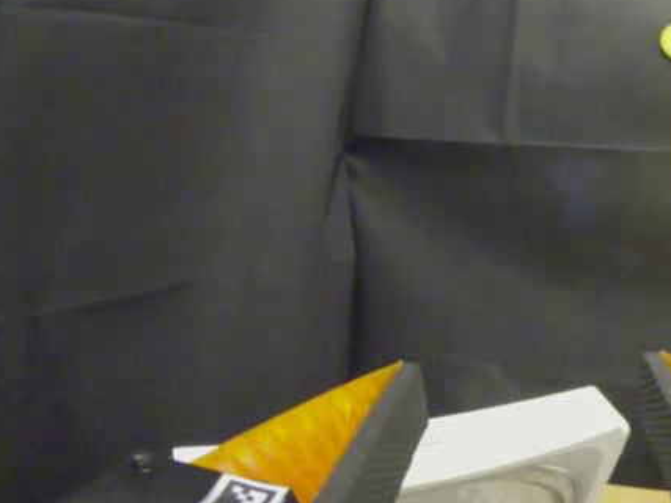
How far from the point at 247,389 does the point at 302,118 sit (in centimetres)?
49.0

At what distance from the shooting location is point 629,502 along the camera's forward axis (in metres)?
0.609

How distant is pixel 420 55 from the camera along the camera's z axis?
2.435 feet

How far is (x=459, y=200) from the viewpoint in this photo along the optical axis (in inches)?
29.15

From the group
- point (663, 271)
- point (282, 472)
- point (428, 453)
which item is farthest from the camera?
point (663, 271)

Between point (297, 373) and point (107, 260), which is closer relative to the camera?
point (107, 260)

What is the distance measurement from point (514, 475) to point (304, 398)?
0.649m

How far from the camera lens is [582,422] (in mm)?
236

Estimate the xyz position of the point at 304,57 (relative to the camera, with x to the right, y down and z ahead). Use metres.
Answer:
(-0.065, -0.337, 0.743)

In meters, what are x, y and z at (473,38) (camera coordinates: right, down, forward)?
(0.200, -0.373, 0.687)

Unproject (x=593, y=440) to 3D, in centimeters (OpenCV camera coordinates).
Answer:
(12.5, 12.5, 23.1)

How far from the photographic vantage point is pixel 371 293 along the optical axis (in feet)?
2.836

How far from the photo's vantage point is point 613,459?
258 millimetres

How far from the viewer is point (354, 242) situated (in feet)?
2.866

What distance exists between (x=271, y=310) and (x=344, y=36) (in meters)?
0.519

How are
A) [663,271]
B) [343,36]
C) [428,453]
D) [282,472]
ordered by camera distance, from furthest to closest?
[343,36] → [663,271] → [428,453] → [282,472]

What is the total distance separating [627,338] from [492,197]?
1.032 ft

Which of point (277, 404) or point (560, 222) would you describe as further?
point (277, 404)

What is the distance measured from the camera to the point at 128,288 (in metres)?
0.652

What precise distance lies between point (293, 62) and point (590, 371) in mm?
705

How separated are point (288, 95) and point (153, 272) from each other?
361 mm

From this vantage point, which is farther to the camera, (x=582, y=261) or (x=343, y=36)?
(x=343, y=36)

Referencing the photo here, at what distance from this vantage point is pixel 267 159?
74.9 cm
